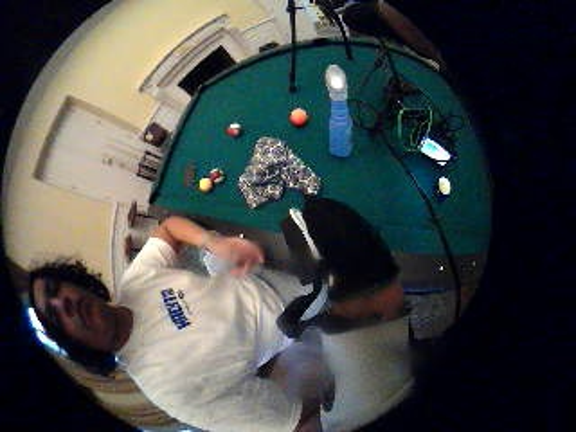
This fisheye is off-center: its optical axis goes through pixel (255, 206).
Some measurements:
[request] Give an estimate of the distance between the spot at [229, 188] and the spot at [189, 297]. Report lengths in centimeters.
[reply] It's about 40.0cm.
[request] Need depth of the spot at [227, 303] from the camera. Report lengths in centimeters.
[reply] 34.3cm.
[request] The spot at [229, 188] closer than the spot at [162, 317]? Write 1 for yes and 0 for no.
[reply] 0
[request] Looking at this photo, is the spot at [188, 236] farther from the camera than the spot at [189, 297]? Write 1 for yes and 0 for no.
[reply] 1
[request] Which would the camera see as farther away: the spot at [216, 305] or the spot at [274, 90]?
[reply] The spot at [274, 90], I'd say.
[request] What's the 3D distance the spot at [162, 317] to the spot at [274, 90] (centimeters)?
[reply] Around 94.9cm.
